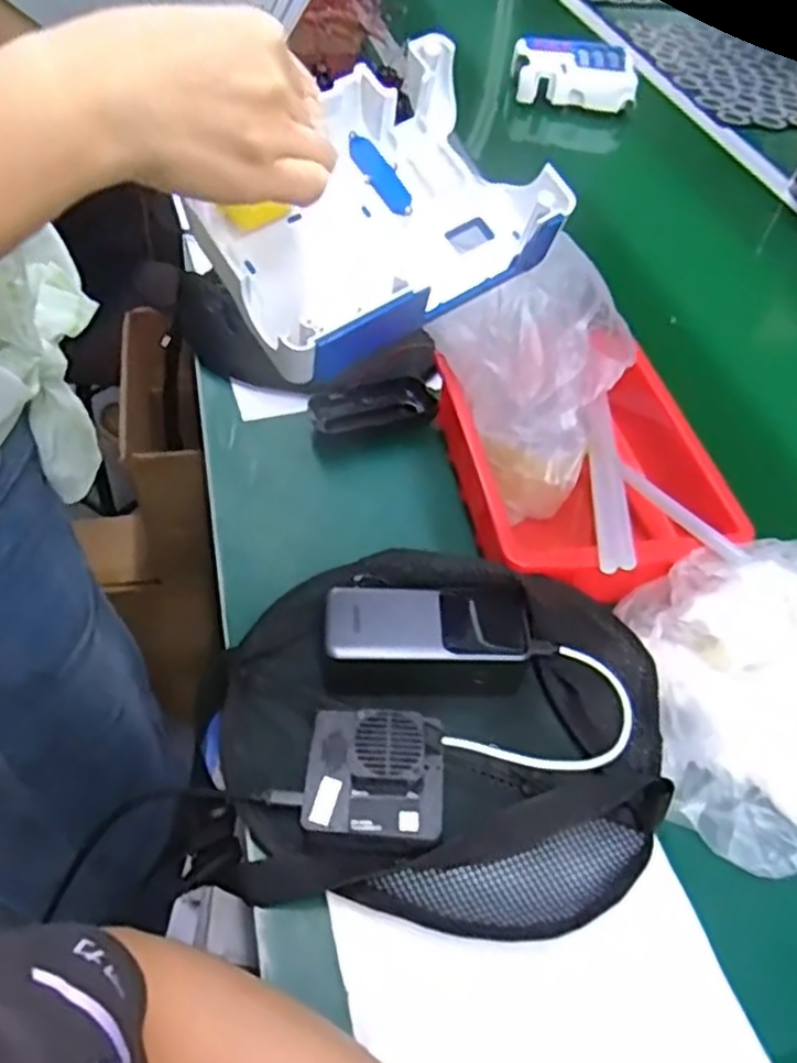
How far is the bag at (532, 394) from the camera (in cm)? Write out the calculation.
Edges: (461, 305), (554, 515)
Actual span ≈ 16.6 cm
Apparent span = √((554 − 461)² + (515 − 305)²) = 230 px
Focal length ≈ 770 px
Distance = focal length × actual span / apparent span = 770 × 16.6 / 230 = 55.6 cm
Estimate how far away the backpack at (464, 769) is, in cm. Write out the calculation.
Edges: (201, 745), (662, 745)
Actual span ≈ 28.2 cm
Apparent span = 662 − 201 = 461 px
Distance = focal length × actual span / apparent span = 770 × 28.2 / 461 = 47.1 cm
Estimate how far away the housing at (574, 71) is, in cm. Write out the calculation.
Edges: (511, 68), (638, 82)
Actual span ≈ 19.6 cm
Apparent span = √((638 − 511)² + (82 − 68)²) = 128 px
Distance = focal length × actual span / apparent span = 770 × 19.6 / 128 = 117.9 cm
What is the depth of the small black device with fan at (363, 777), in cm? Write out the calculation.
Edges: (305, 777), (444, 777)
Actual span ≈ 8.0 cm
Apparent span = 444 − 305 = 139 px
Distance = focal length × actual span / apparent span = 770 × 8.0 / 139 = 44.3 cm
